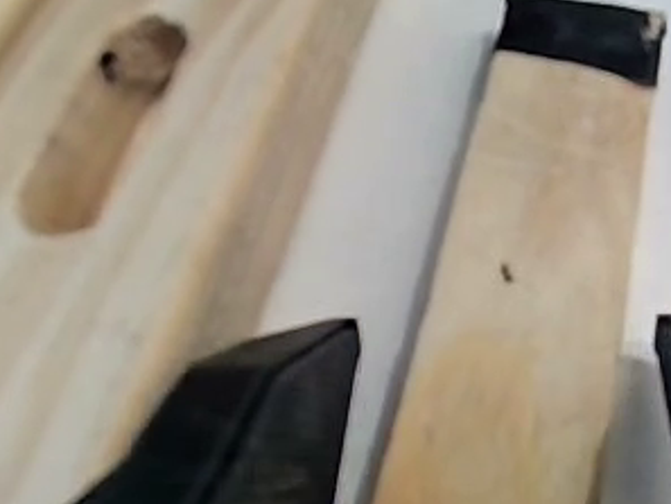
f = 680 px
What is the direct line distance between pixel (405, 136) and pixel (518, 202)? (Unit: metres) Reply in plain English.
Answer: The Euclidean distance from pixel (405, 136) to pixel (518, 202) measures 0.032 metres.
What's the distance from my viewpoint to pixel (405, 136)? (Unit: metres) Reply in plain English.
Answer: Looking through the camera, pixel (405, 136) is about 0.128 metres away.
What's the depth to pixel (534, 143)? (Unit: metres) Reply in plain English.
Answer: Relative to the camera, pixel (534, 143) sits at a depth of 0.107 metres.
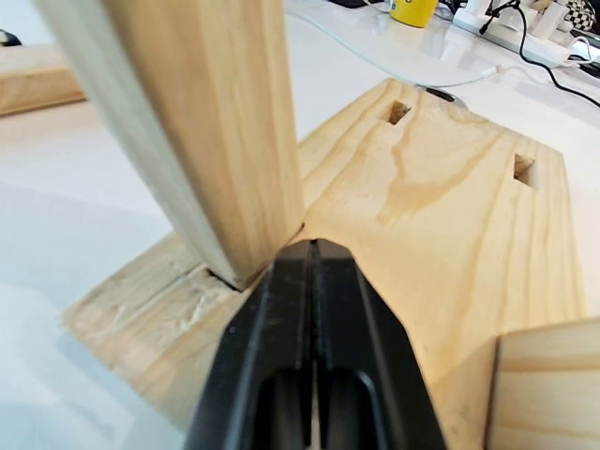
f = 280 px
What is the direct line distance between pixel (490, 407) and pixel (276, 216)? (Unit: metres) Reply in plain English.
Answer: The Euclidean distance from pixel (490, 407) to pixel (276, 216) measures 0.085 metres.
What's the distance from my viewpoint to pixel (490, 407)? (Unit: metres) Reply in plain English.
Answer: Looking through the camera, pixel (490, 407) is about 0.083 metres away.
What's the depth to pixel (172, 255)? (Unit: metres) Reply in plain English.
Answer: Relative to the camera, pixel (172, 255) sits at a depth of 0.092 metres.
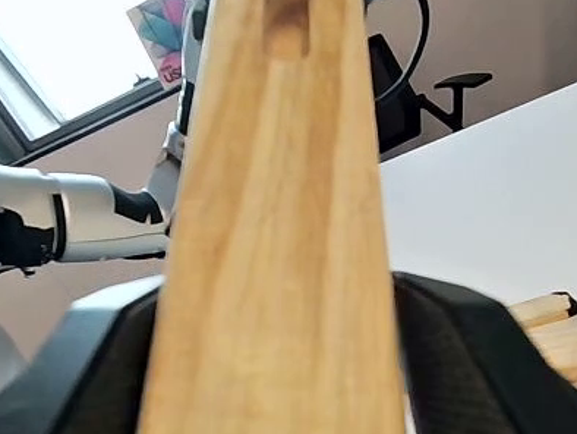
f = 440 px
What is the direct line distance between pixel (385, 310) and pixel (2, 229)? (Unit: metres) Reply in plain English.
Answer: The Euclidean distance from pixel (385, 310) to pixel (2, 229) measures 0.338 metres.
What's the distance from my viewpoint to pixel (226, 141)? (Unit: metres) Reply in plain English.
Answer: Looking through the camera, pixel (226, 141) is about 0.095 metres away.
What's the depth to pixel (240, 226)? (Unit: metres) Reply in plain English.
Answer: Relative to the camera, pixel (240, 226) sits at a depth of 0.086 metres.
